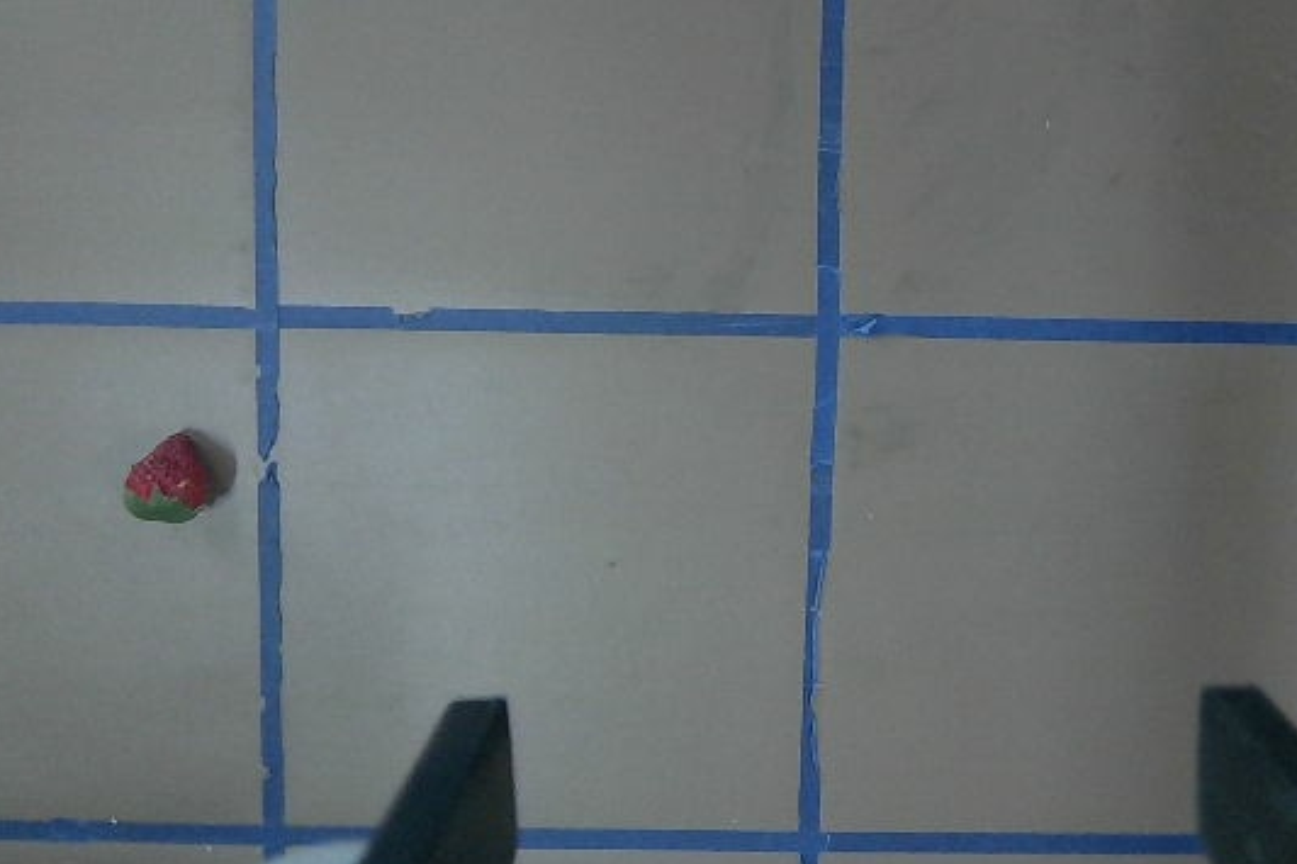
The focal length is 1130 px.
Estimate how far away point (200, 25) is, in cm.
47.8
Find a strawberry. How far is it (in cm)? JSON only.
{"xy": [166, 480], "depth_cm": 47.1}
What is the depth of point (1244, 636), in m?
0.513
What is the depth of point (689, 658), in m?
0.507
